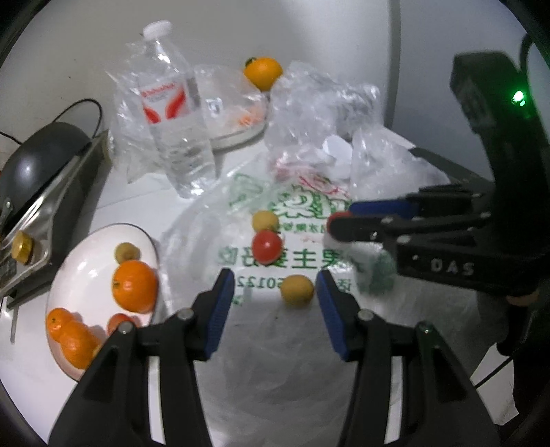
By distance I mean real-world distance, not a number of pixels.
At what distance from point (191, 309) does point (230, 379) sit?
0.084 metres

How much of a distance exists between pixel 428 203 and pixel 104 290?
12.38 inches

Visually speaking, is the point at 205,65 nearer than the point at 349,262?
No

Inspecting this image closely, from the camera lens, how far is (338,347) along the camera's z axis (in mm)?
64

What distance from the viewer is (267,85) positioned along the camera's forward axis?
41.7cm

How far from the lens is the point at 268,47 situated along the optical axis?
1.418ft

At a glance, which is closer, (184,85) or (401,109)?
(184,85)

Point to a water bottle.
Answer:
(175, 113)

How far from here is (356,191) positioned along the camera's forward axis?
0.220 meters

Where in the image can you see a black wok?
(37, 161)

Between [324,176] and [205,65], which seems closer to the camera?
[324,176]

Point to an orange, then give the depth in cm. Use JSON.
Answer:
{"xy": [263, 72], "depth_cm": 39.1}

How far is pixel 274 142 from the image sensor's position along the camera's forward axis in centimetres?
23.8

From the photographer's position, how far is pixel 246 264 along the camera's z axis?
18.8 centimetres

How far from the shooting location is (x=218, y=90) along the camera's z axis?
0.292 m

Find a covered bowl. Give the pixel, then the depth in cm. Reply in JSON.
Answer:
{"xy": [237, 117], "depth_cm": 31.1}

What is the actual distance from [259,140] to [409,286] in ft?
1.074

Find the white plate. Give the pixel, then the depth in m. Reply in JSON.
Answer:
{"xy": [92, 240], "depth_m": 0.184}

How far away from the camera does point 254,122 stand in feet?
1.049

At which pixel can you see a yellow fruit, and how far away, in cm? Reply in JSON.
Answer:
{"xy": [297, 289], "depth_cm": 14.5}

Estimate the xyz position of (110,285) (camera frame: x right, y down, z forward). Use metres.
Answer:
(-0.174, 0.067, 0.168)

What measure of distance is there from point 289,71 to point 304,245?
208mm

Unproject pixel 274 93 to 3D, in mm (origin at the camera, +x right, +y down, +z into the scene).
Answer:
(2, -152, 215)
